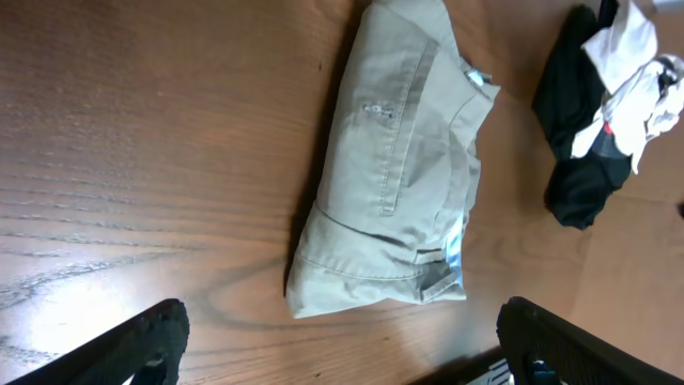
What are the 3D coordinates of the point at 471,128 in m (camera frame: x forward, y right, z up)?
(0.299, 0.110, 0.056)

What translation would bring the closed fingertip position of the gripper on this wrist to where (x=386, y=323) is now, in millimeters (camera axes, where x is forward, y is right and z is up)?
(291, 48, -111)

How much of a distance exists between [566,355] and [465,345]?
0.513 metres

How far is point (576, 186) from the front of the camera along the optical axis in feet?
1.870

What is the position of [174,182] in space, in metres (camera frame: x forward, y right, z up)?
(0.220, -0.108, 0.007)

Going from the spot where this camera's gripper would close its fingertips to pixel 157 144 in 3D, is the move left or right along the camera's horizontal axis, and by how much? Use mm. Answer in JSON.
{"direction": "left", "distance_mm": 113}

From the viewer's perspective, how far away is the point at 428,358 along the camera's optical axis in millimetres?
459

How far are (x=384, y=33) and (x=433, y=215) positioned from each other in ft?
0.487

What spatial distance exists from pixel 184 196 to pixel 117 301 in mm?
75

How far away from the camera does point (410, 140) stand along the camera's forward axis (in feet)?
0.854

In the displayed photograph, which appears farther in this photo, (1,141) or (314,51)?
(314,51)

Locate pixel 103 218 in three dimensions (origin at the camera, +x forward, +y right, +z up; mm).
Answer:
(200, -140, -15)

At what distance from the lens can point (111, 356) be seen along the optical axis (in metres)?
0.065

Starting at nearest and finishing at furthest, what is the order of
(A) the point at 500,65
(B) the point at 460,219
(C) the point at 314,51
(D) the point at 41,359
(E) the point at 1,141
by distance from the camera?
1. (E) the point at 1,141
2. (D) the point at 41,359
3. (C) the point at 314,51
4. (B) the point at 460,219
5. (A) the point at 500,65

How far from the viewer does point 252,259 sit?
266 millimetres

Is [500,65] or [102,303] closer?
[102,303]

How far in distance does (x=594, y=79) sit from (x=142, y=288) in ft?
1.954

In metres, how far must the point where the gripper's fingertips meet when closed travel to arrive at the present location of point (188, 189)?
0.169

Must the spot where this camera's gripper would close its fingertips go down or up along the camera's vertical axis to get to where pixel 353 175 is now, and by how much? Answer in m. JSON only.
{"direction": "up", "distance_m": 0.046}

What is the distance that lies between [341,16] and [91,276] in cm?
24.8

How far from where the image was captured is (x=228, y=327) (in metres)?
0.264

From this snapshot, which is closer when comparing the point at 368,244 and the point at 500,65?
the point at 368,244

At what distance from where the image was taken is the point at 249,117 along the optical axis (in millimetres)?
242

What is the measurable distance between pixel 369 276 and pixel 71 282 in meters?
0.190

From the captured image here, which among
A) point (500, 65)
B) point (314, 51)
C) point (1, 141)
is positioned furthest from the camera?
point (500, 65)

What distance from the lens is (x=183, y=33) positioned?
0.206m

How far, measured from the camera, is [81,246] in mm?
196
